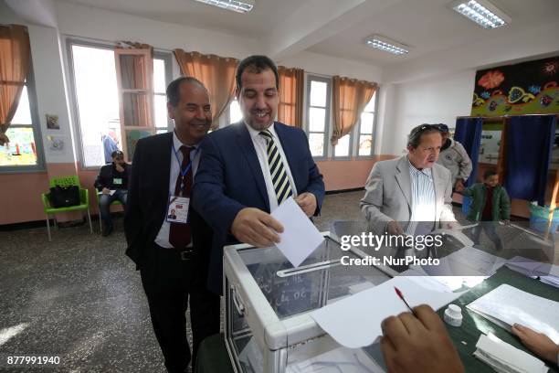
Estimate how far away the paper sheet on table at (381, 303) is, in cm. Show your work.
Edge pixels: (310, 315), (462, 292)
Real size ≈ 28.6 cm
Size in the image = sqrt((462 - 310)^2 + (315 - 292)^2) = 154 px
Focal length ≈ 250 px
Depth = focal length * real size / size in the image = 250 * 28.6 / 154 = 46.4 cm
